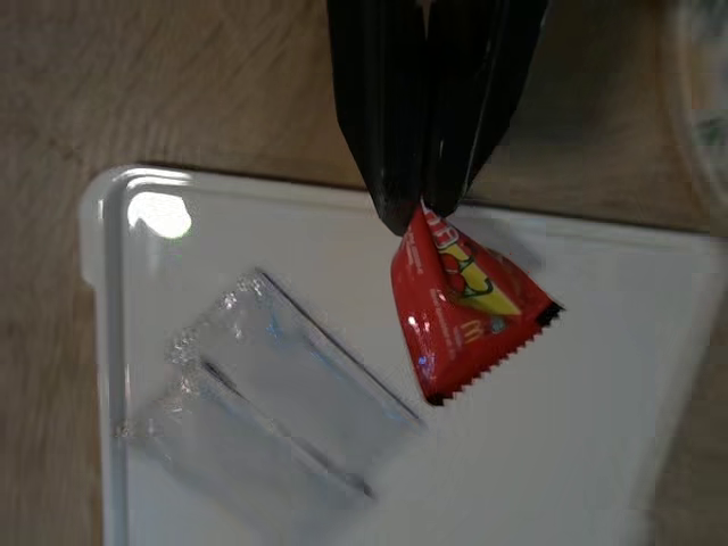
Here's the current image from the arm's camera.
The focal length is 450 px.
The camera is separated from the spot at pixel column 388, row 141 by 7cm.
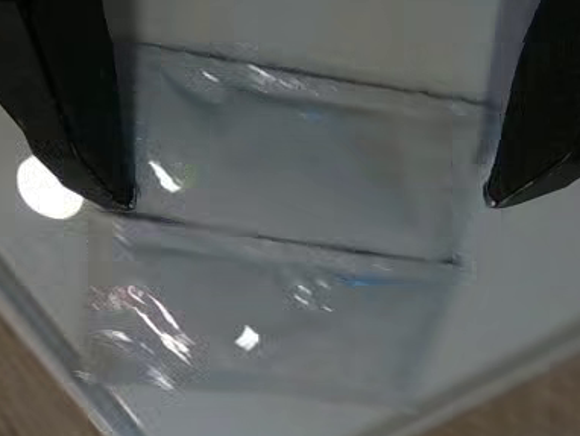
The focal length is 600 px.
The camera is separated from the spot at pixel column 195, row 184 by 12cm.
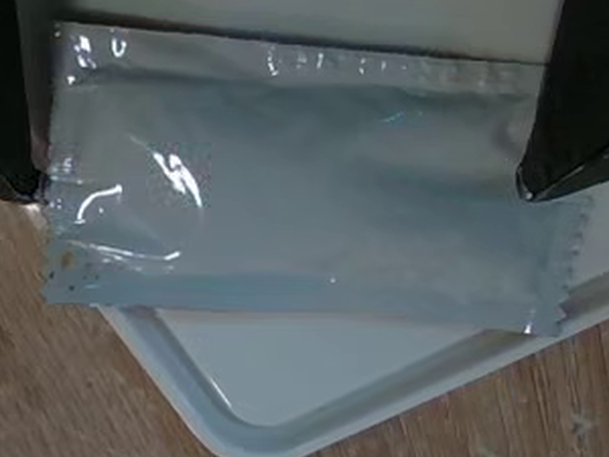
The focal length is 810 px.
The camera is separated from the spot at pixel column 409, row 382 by 14cm.
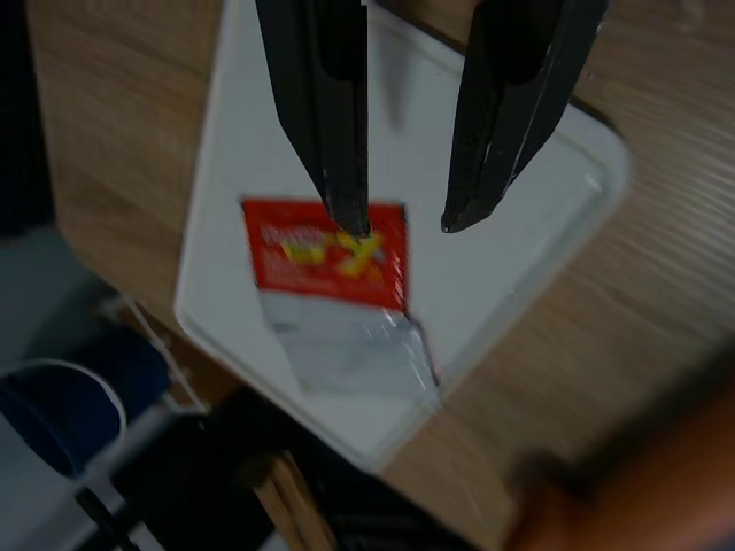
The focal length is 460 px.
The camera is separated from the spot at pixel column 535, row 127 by 7cm.
